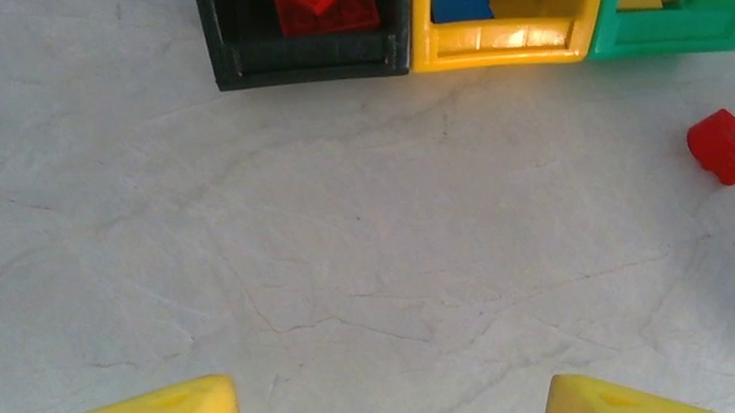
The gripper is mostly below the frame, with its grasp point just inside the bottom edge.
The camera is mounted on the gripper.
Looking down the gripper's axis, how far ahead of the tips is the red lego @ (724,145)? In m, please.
It's 0.244 m.
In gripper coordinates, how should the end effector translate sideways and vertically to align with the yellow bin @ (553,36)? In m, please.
Move the gripper 0.107 m right and 0.041 m up.
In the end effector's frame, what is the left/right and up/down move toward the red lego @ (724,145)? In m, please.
The sideways and vertical offset from the gripper's axis to the red lego @ (724,145) is 0.225 m right and 0.026 m down.
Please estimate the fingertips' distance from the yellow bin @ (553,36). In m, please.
About 0.288 m straight-line.
